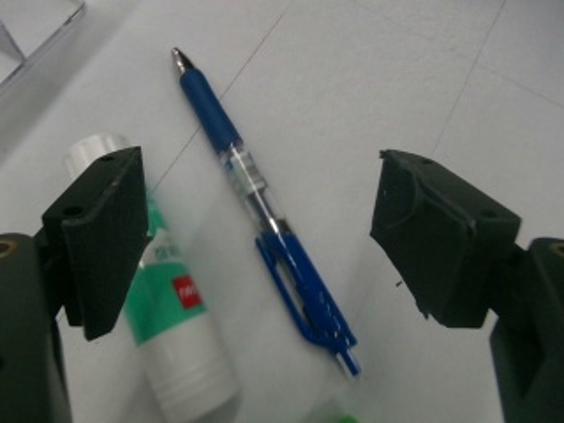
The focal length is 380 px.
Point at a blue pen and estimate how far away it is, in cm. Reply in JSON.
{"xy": [318, 318], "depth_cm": 13.3}
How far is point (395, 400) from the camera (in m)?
0.133
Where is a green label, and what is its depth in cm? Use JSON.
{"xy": [164, 304], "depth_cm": 11.6}
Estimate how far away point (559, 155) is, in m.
0.170
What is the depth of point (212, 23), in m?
0.180
